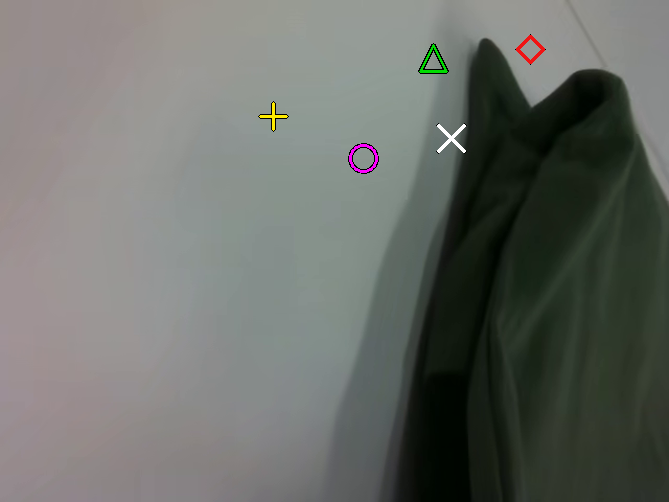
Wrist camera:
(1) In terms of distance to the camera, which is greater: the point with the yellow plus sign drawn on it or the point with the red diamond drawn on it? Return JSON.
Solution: {"answer": "point with the red diamond drawn on it"}
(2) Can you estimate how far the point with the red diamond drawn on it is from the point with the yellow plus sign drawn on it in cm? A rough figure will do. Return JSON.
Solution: {"answer_cm": 19}
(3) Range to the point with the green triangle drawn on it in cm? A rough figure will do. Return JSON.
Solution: {"answer_cm": 25}
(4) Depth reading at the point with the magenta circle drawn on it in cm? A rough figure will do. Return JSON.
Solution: {"answer_cm": 21}
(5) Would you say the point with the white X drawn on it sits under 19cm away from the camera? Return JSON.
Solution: {"answer": false}
